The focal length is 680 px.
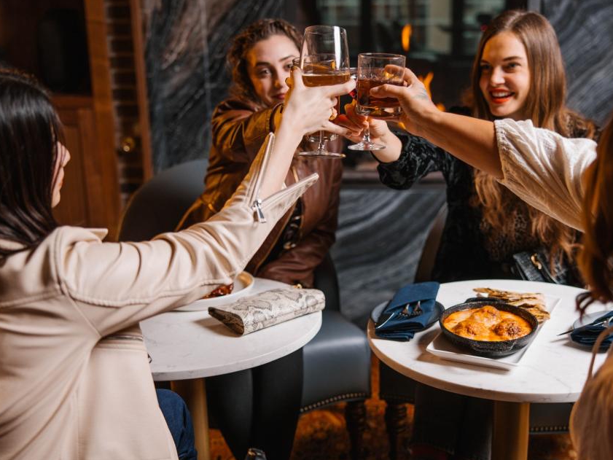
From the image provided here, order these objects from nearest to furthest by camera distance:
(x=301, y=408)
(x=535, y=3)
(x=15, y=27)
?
(x=301, y=408)
(x=535, y=3)
(x=15, y=27)

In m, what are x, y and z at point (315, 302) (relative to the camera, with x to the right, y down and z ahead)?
(0.02, 0.18, 1.67)

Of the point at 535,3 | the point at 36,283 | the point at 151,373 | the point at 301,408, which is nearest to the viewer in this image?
the point at 36,283

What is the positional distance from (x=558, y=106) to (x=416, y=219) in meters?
1.31

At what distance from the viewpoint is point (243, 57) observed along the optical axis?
7.59 feet

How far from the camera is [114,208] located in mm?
3459

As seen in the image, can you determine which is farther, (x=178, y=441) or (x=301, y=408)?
(x=301, y=408)

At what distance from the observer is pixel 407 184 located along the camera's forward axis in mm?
2094

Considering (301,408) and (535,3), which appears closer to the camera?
(301,408)

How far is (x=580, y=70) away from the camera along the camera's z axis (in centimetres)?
310

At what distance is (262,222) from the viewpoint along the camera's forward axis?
1096mm

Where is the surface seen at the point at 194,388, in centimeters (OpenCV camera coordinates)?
(-26, 37, 160)

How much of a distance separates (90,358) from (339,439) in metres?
1.59

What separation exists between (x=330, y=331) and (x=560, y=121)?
970mm

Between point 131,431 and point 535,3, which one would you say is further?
point 535,3

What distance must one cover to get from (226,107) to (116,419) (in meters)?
1.43

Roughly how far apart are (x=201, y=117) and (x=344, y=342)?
1.70 meters

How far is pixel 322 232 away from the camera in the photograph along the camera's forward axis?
2.35 metres

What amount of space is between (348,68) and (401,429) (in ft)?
4.14

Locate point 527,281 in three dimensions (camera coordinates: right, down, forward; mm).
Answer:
(642, 148, 1942)

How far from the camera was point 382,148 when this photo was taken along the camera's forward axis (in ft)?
5.90

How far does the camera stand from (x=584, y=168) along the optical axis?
121cm

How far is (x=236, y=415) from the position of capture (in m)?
1.90
